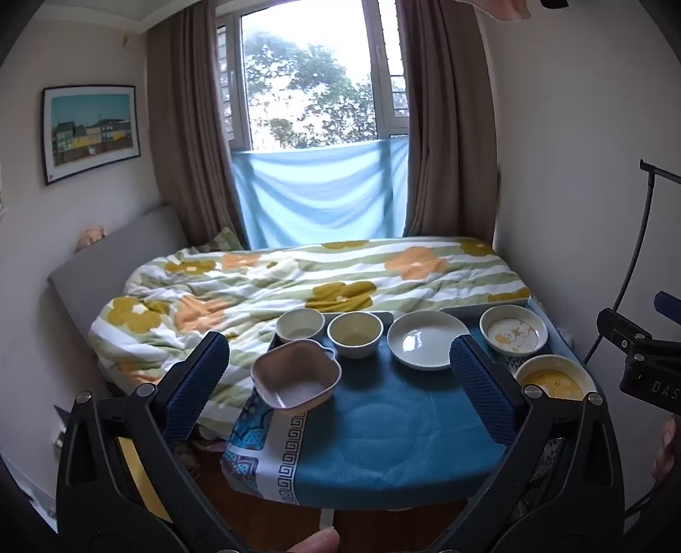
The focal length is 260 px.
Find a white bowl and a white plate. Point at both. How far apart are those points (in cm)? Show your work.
White bowl: at (356, 333), depth ~ 56.7 cm
White plate: at (422, 337), depth ~ 55.3 cm
Offset in the image plane ~ 14.9 cm
Depth offset = 56.7 - 55.3 = 1.4 cm
Straight-line distance = sqrt(offset in the image plane**2 + depth offset**2) = sqrt(14.9**2 + 1.4**2) = 15.0 cm
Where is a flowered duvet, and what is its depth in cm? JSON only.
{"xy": [181, 296], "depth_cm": 103.7}
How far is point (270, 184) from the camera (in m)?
1.677
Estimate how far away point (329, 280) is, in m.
1.178
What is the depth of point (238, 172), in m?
1.644
